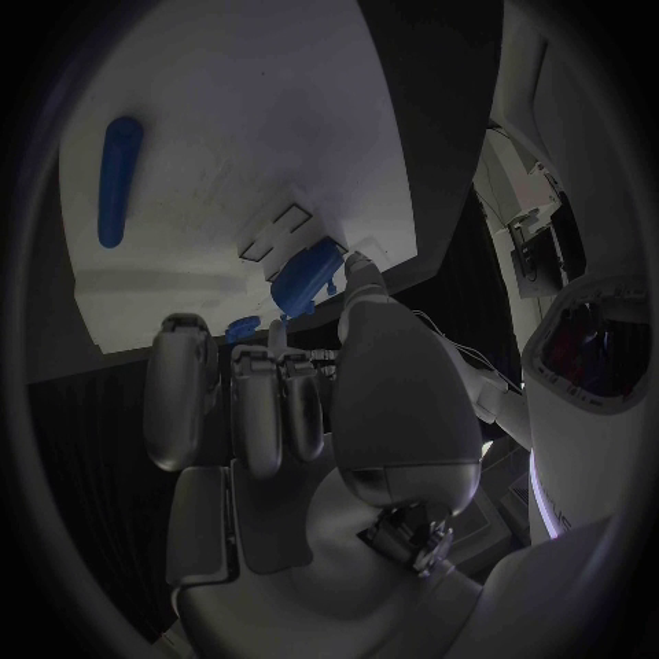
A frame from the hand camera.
Estimate depth: the point at (x=295, y=234).
It's 4.8 inches away.
I want to know how far the blue block at (x=305, y=279) is from the camera.
I'd estimate 5.4 inches.
Find how much deeper the point at (x=218, y=308) is than the point at (x=210, y=191) in this image.
Approximately 5.5 inches.
